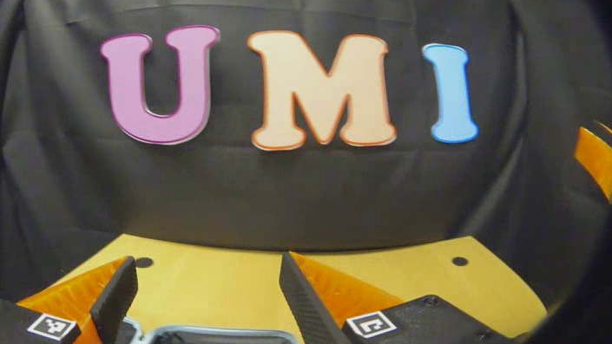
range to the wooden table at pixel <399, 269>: 66.1 centimetres.
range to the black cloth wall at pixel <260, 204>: 67.2 centimetres.
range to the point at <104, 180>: 60.8 centimetres.
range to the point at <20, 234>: 51.5 centimetres.
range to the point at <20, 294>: 47.5 centimetres.
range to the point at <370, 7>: 56.4 centimetres.
